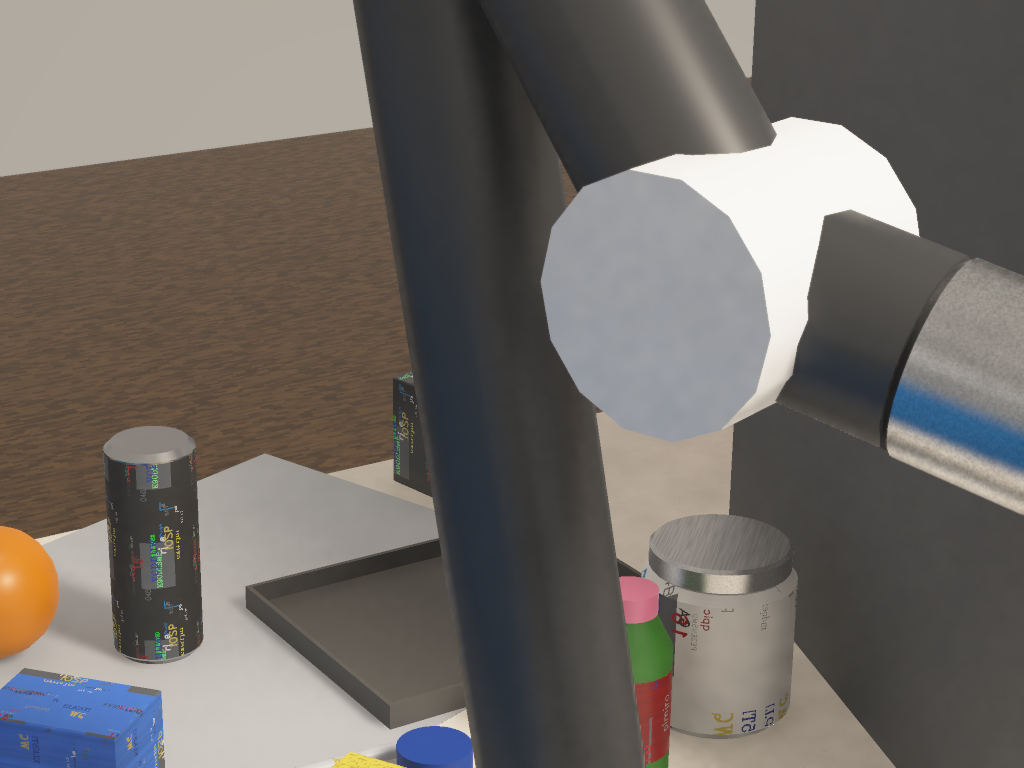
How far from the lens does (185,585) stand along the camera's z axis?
1.266 meters

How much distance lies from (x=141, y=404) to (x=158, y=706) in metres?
3.255

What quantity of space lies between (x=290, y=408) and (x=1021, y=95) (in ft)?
11.036

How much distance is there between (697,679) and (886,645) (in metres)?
0.105

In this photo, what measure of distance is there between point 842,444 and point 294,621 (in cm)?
35.6

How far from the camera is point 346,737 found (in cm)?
120.0

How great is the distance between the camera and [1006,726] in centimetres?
104.1

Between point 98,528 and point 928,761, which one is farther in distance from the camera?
point 98,528

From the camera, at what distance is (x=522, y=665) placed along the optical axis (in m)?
0.818

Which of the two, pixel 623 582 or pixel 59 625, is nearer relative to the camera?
pixel 623 582

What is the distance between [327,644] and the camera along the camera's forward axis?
4.259 feet

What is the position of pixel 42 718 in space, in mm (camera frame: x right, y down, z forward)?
(-228, 163, 1049)

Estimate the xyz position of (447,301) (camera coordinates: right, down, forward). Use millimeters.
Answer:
(-24, -30, 789)

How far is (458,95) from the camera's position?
30.29 inches

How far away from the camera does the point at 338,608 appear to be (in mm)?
1344

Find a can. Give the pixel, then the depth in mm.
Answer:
[153, 543], 1247 mm

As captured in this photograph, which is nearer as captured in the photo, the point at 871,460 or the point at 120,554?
the point at 871,460

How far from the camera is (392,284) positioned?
5.041m
